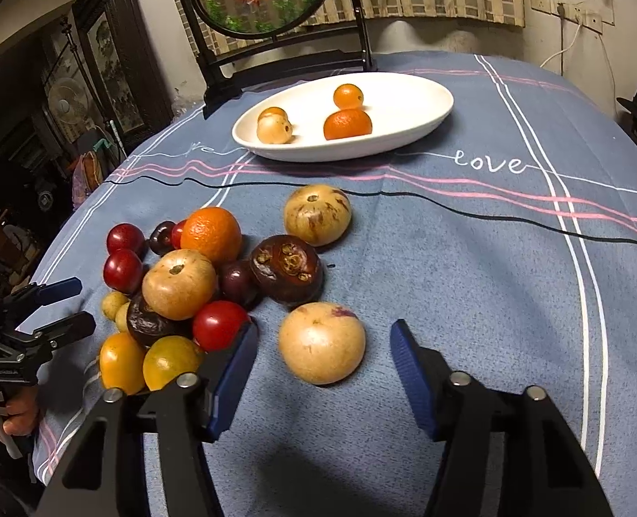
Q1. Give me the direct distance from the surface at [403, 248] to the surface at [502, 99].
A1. I'd say 297 millimetres.

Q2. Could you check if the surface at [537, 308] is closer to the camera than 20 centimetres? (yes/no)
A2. yes

